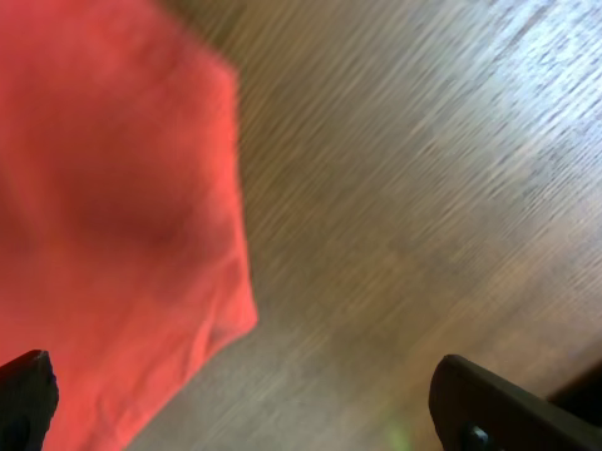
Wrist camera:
**Question:** Estimate the left/right move needed to align the gripper with the red cloth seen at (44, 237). Round it. Reply in plain English.
**Answer:** Roughly 8 cm left for the red cloth.

**Question:** How far ahead of your fingertips is the red cloth, counting only the way the gripper faces? Round it. Reply in plain English.
**Answer:** 7 cm ahead.

